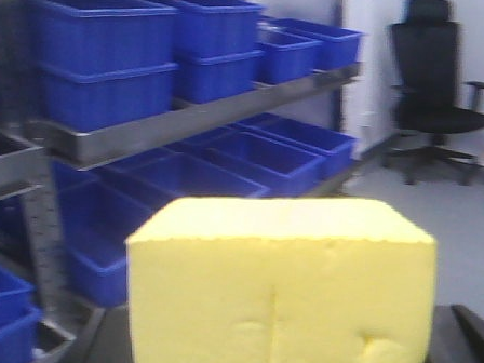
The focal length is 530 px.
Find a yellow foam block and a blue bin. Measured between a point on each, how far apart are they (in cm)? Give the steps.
Yellow foam block: at (280, 312), depth ≈ 8.7 cm
Blue bin: at (85, 31), depth ≈ 129.1 cm
Gap across the image ≈ 62.4 cm
Depth gap = 129.1 − 8.7 = 120.4 cm
Straight-line distance = √(gap across the image² + depth gap²) = √(62.4² + 120.4²) = 135.6 cm
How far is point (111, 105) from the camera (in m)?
1.440
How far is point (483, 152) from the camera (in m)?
3.432
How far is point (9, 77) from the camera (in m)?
1.357
